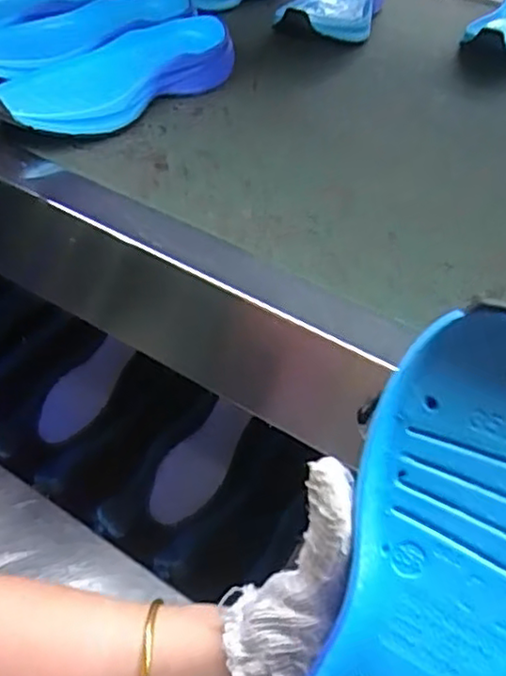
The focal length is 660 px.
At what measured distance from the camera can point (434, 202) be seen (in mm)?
494

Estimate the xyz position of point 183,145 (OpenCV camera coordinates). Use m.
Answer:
(-0.057, -0.159, 0.539)

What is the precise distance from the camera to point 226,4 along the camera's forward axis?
31.81 inches

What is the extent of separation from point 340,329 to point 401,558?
14.0 centimetres

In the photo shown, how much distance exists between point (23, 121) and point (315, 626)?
1.300 feet

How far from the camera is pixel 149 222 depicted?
0.431 m

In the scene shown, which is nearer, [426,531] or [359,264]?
[426,531]

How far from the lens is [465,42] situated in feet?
2.417

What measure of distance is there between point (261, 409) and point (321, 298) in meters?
0.451

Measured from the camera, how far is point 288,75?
2.193 feet

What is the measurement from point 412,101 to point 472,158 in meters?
0.134

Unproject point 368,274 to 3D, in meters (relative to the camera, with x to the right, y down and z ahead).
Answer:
(0.073, -0.041, 0.422)

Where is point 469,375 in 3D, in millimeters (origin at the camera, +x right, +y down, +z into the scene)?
(82, 14, 253)

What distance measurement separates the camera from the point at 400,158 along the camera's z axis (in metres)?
0.543

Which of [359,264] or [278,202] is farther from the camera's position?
[278,202]

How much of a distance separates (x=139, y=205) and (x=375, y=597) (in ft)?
0.976

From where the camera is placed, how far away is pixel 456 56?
0.751m

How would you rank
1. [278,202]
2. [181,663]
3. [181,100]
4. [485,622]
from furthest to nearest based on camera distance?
1. [181,100]
2. [278,202]
3. [181,663]
4. [485,622]

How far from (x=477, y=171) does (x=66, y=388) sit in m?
0.598

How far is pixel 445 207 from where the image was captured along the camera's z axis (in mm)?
489

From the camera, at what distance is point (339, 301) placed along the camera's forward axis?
39.5cm

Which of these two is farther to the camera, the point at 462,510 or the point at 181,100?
the point at 181,100

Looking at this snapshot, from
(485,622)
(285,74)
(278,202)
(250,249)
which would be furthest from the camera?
(285,74)
